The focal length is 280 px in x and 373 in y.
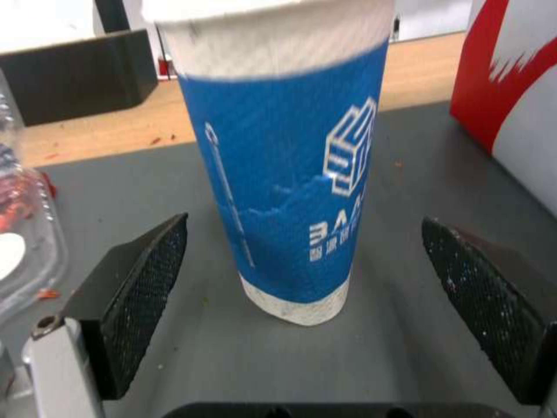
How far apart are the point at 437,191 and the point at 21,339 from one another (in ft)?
0.871

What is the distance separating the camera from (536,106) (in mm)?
159

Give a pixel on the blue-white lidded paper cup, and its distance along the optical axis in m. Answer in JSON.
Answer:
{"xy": [284, 163], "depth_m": 0.090}

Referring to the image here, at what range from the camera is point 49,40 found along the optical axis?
0.425 metres

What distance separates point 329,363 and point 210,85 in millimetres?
101

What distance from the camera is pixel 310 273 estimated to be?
0.394 ft

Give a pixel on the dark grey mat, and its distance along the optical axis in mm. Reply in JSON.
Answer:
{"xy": [401, 191], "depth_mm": 201}

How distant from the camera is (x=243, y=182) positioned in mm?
97

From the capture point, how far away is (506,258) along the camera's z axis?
86 millimetres

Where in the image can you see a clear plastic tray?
(25, 243)

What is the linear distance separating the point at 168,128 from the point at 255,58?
0.312 metres

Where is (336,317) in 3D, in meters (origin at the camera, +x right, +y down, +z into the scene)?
(0.029, 0.040, 0.143)

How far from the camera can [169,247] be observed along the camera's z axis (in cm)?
10.3

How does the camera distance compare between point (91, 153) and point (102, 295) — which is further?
point (91, 153)

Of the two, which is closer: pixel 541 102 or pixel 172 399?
pixel 172 399

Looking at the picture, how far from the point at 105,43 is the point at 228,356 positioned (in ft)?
1.347

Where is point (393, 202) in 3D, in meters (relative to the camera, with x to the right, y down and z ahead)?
(0.078, -0.005, 0.195)

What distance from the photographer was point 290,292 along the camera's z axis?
12.9 cm

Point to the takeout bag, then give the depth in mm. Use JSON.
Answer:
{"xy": [511, 99], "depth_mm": 178}

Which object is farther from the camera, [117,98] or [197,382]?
[117,98]

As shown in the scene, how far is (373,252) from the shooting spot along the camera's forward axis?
0.554 feet
